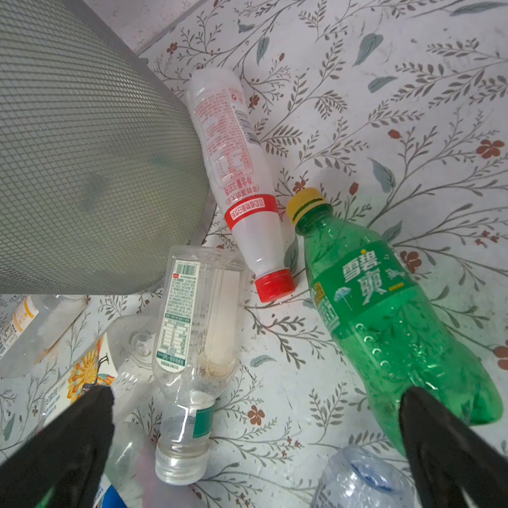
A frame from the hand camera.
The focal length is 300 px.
With focus locked on the green bottle at <393, 338>, does the white bottle at <236, 164> sit in front of the focus or behind the focus?
behind the focus
Split the photo with one vertical cut so the white bottle at <236, 164> and the green bottle at <393, 338> land in different parts: is the white bottle at <236, 164> in the left or right part?
left
When the cap at <274, 284> and the green bottle at <393, 338> are slid together sideways, which edge of the green bottle at <393, 338> makes contact, left or right?
left
With two side-by-side cameras at this spot, which would have the smaller pixel offset between views: the white bottle at <236, 164> or the green bottle at <393, 338>?
the white bottle
